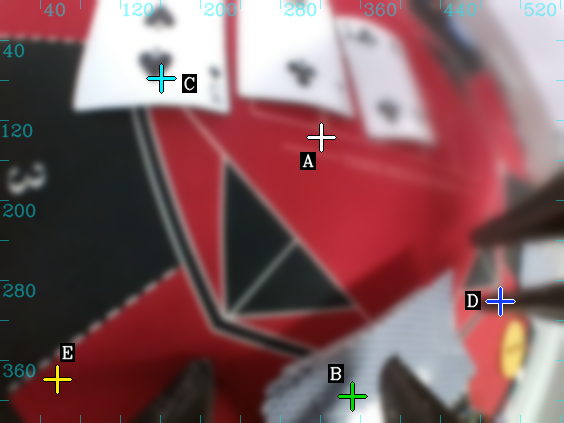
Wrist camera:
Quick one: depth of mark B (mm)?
96 millimeters
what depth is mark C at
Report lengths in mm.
102 millimeters
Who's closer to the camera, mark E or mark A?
mark E
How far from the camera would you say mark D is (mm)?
112 millimeters
